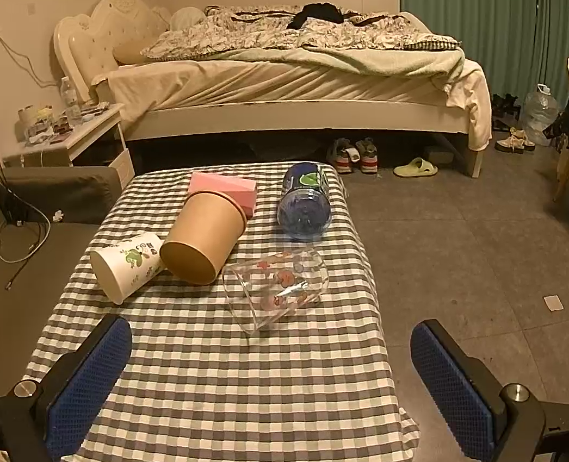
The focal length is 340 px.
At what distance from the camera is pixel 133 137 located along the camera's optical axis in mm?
1500

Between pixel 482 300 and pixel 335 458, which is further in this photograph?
pixel 482 300

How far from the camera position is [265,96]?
1404mm

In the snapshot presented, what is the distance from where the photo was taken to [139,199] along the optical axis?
0.55 m

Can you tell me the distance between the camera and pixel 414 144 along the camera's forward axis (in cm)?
178.3

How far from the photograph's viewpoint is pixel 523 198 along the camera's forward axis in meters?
1.44

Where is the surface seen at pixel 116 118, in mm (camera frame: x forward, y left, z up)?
(1335, 764, 511)

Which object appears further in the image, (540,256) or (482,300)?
(540,256)

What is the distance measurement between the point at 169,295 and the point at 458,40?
326.8 cm

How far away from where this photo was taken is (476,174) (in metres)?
1.59

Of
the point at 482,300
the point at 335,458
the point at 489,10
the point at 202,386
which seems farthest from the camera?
the point at 489,10

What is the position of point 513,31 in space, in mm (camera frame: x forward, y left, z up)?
(2274, -2278, 1923)

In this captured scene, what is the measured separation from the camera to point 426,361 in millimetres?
98

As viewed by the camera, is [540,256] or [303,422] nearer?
[303,422]

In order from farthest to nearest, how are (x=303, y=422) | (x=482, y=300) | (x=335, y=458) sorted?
1. (x=482, y=300)
2. (x=303, y=422)
3. (x=335, y=458)

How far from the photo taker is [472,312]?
0.93 m

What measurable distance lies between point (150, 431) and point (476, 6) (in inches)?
139.40

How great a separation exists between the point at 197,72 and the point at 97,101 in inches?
22.00

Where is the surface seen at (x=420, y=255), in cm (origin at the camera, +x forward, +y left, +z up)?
(115.1, -49.6, -9.2)

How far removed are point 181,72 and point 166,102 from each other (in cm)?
16.3

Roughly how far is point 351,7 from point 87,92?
2.18 metres

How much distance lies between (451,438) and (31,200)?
1.37 meters

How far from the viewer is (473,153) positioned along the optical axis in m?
1.54
